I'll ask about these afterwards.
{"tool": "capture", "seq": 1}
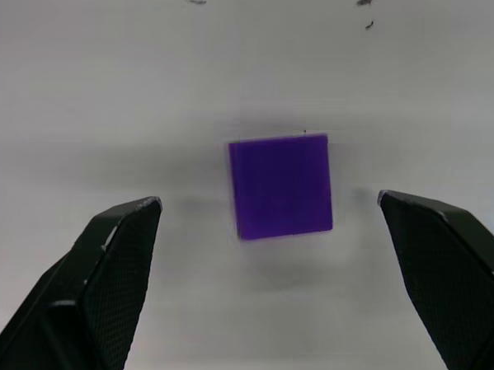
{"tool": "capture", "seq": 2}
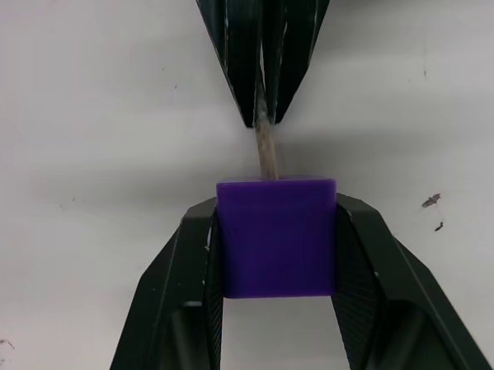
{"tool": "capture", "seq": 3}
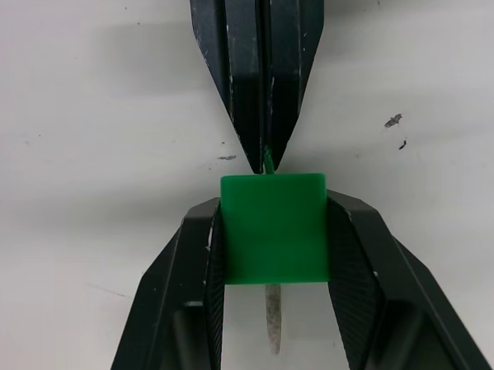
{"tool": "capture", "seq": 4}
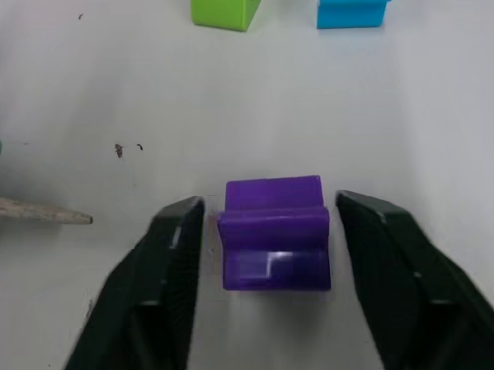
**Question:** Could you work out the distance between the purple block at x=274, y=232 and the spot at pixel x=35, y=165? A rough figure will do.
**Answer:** The distance is about 0.11 metres.

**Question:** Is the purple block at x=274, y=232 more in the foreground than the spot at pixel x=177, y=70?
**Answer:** Yes.

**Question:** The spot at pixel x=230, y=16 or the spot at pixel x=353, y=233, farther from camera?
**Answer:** I'd go with the spot at pixel x=230, y=16.

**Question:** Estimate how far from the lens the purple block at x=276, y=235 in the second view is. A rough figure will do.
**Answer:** It's 0.08 metres away.

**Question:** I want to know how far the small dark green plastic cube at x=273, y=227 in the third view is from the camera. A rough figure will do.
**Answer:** Depth: 0.08 metres.

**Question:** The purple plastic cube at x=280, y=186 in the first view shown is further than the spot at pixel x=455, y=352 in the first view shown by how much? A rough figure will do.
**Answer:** That's about 0.04 metres.

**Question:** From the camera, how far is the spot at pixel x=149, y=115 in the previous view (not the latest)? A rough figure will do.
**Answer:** Approximately 0.11 metres.

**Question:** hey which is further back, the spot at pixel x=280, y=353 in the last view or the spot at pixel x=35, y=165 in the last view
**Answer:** The more distant is the spot at pixel x=35, y=165 in the last view.

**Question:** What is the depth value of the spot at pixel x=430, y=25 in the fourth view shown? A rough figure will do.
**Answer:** Approximately 0.14 metres.

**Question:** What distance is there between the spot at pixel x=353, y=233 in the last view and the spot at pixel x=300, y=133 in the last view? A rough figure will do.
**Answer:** The distance is about 0.05 metres.

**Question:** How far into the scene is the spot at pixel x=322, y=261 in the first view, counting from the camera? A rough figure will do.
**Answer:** The camera is 0.12 metres from the spot at pixel x=322, y=261 in the first view.

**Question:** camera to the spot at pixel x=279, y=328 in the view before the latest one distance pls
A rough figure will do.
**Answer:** Somewhere near 0.10 metres.

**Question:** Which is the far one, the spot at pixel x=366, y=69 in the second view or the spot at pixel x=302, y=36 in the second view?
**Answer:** Farther: the spot at pixel x=366, y=69 in the second view

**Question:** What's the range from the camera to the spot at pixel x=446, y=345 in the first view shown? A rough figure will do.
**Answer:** 0.07 metres, roughly.

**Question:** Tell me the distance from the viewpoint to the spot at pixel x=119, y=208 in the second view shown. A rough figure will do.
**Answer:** The camera is 0.11 metres from the spot at pixel x=119, y=208 in the second view shown.

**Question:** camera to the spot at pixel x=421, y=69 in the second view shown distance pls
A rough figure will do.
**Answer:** Maybe 0.12 metres.

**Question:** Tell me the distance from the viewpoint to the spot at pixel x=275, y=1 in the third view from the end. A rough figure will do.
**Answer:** About 0.07 metres.

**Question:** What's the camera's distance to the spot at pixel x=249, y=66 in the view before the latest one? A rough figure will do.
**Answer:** Roughly 0.08 metres.

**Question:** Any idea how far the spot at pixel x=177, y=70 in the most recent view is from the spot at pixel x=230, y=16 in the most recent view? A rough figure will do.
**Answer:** I get 0.04 metres.

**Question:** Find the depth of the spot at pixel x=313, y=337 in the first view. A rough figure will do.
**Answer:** Roughly 0.12 metres.

